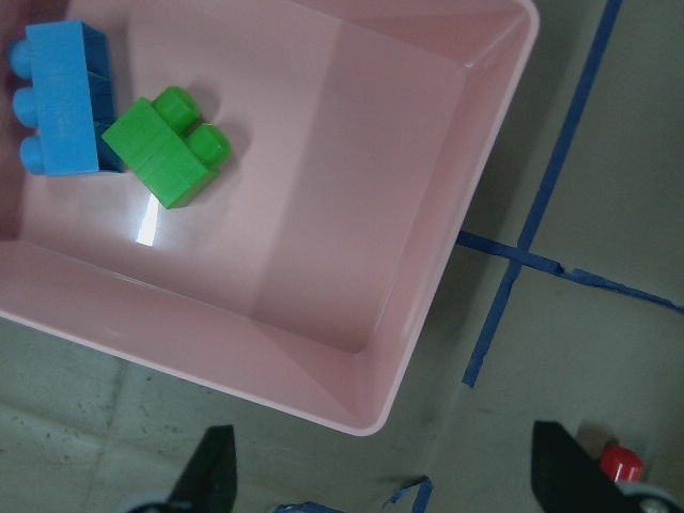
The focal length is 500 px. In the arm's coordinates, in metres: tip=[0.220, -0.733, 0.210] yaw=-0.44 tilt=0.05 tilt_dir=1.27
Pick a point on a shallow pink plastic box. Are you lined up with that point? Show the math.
Shallow pink plastic box: pixel (279, 293)
Spot straight below the gripper: (363, 318)
Error right in the picture ≈ -0.061 m
Error up in the picture ≈ 0.020 m
Picture right, in the arm's axes = (cos(yaw), sin(yaw)) = (cos(-0.44), sin(-0.44)) = (0.905, -0.426)
Picture up, in the arm's axes = (-sin(yaw), cos(yaw)) = (0.426, 0.905)
Move = error right × picture right + error up × picture up = -0.061 × (0.905, -0.426) + 0.020 × (0.426, 0.905) = (-0.047, 0.044) m
New position = tip + move = (0.220, -0.733) + (-0.047, 0.044) = (0.173, -0.689) m
Distance to move = √((-0.047)² + 0.044²) = 0.064 m
Lined up (within 0.02 m)? 0.064 ≥ 0.02, so no
